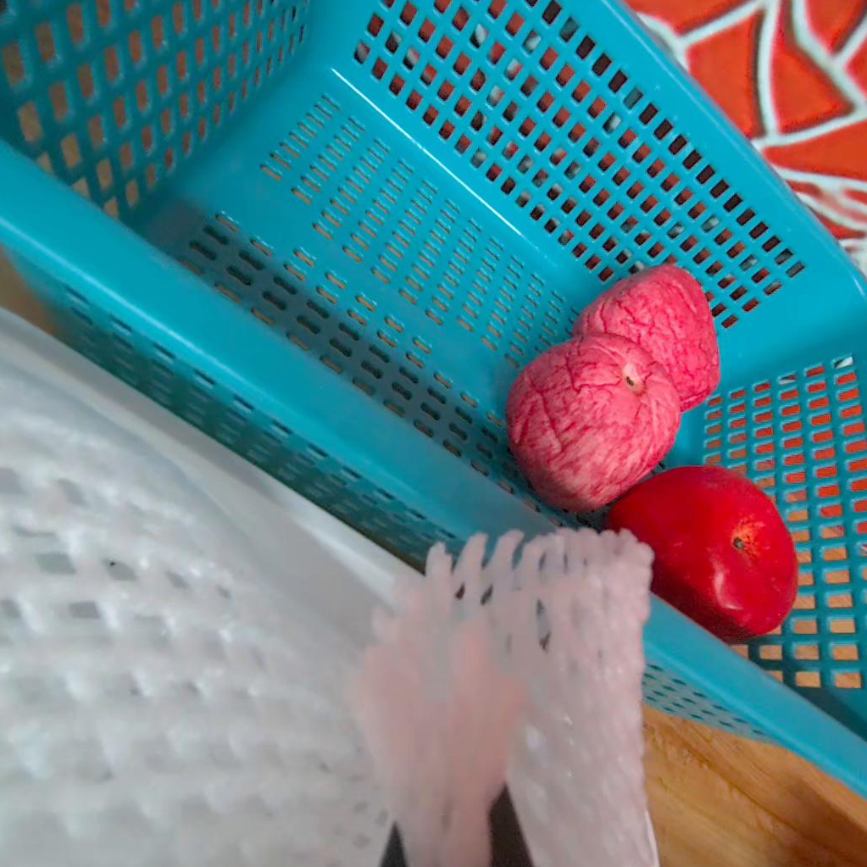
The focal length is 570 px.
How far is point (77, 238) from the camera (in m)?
0.089
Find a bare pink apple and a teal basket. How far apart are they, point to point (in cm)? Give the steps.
Bare pink apple: at (594, 417), depth ≈ 21.9 cm
Teal basket: at (312, 169), depth ≈ 26.2 cm
Gap across the image ≈ 16.1 cm
Depth gap = 26.2 − 21.9 = 4.3 cm
Distance = √(gap across the image² + depth gap²) = √(16.1² + 4.3²) = 16.7 cm
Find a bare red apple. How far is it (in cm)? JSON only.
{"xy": [707, 519], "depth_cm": 22.5}
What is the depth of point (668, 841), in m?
0.238
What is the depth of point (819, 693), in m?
0.224
